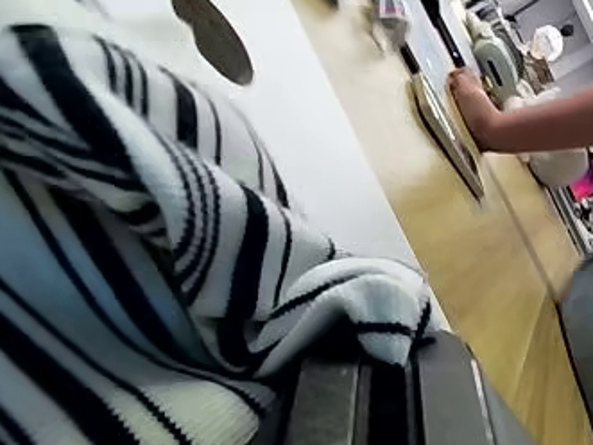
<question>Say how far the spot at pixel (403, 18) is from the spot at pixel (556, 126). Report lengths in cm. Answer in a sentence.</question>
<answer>The spot at pixel (403, 18) and the spot at pixel (556, 126) are 24.9 centimetres apart.</answer>
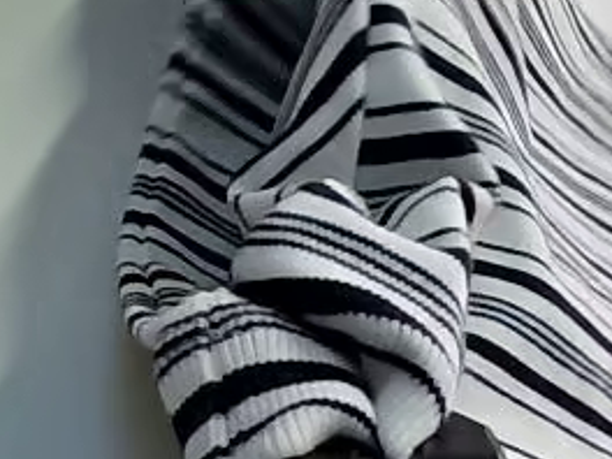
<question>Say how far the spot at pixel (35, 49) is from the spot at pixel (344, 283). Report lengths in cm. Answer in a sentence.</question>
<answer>The spot at pixel (35, 49) and the spot at pixel (344, 283) are 10.8 centimetres apart.</answer>
